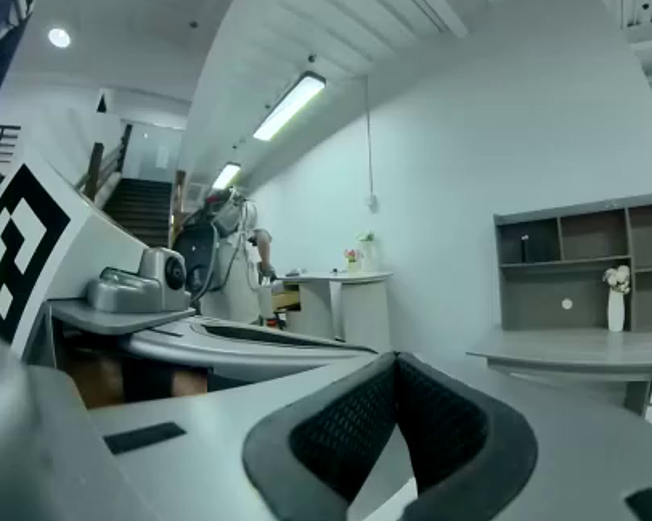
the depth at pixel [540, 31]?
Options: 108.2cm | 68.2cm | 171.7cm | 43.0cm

68.2cm

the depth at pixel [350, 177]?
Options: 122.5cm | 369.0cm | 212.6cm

212.6cm

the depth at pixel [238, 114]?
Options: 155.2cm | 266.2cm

266.2cm

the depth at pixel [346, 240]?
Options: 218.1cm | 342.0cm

218.1cm

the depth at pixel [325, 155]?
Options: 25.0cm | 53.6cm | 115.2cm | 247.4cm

247.4cm

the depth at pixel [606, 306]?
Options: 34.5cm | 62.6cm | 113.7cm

62.6cm

